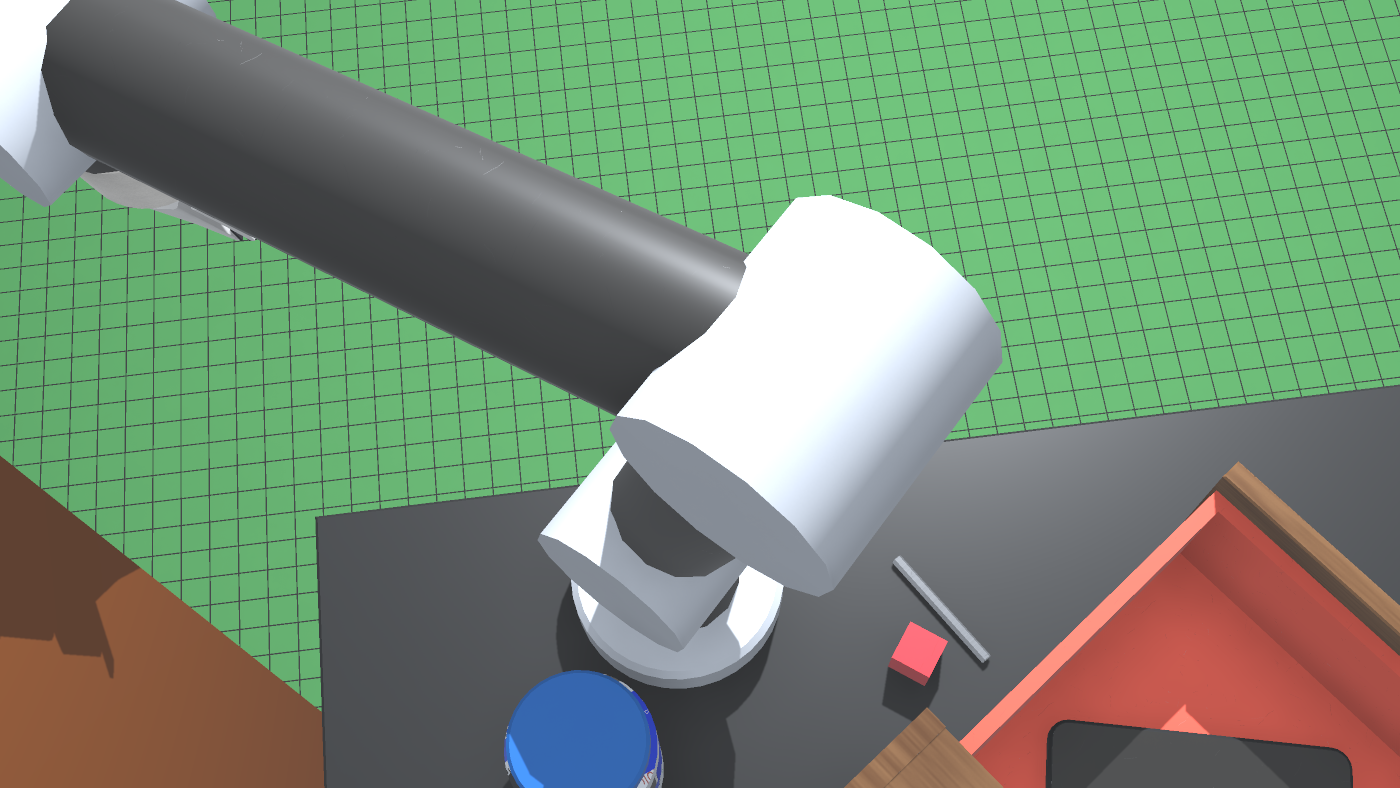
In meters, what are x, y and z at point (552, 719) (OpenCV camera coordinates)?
(-0.079, 0.175, 0.866)

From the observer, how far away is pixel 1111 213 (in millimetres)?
1997

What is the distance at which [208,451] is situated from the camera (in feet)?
6.24

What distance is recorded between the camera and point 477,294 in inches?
23.16

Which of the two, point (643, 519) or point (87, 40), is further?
point (643, 519)

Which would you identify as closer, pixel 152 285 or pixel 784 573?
pixel 784 573

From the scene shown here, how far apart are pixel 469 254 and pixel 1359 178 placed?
1701 mm

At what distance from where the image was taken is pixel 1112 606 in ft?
2.59

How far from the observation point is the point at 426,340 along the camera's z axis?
1.95 m

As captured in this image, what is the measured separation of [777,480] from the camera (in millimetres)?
523

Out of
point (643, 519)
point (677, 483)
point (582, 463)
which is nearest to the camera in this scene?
point (677, 483)

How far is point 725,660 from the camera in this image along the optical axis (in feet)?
3.12

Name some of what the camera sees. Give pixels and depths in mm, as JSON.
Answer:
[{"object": "block", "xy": [917, 653], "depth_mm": 958}]

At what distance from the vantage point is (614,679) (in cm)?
87.6

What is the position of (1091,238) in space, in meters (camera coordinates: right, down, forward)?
(0.483, -0.192, 1.985)

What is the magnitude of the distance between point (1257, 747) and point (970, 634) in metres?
0.20

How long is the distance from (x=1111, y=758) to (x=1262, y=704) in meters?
0.09

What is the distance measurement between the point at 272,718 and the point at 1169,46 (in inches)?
55.20
